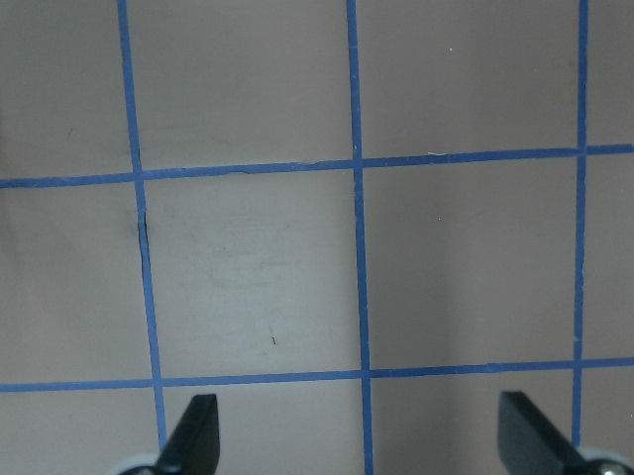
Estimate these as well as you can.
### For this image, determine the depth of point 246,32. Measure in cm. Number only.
48.2

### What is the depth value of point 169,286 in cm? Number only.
51.5

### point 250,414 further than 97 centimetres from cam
No.

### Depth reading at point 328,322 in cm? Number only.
51.6

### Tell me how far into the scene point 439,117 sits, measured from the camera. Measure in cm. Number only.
48.8

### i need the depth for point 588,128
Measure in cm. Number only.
48.7

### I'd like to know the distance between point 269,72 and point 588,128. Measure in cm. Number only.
34.4

